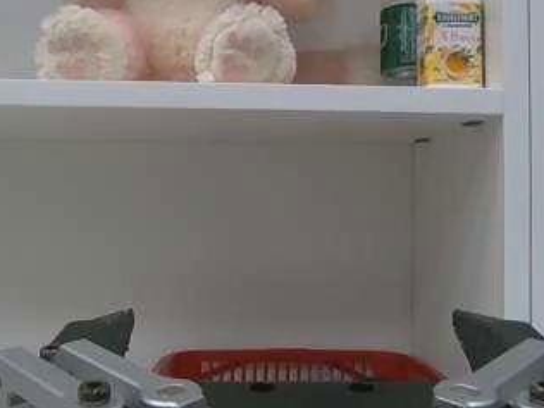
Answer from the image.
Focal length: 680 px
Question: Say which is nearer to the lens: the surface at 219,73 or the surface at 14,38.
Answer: The surface at 219,73

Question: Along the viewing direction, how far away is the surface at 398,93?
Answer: Approx. 460 mm

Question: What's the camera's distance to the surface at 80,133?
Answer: Approx. 609 mm

